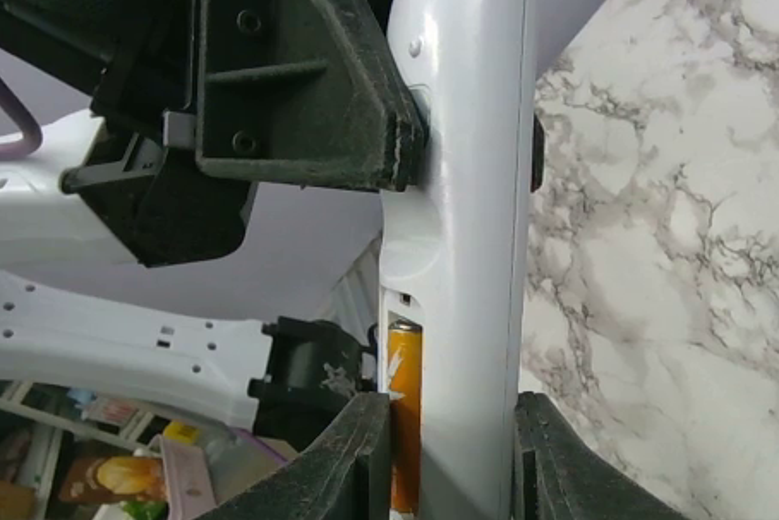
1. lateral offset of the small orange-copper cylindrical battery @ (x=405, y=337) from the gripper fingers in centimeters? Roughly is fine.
1 centimetre left
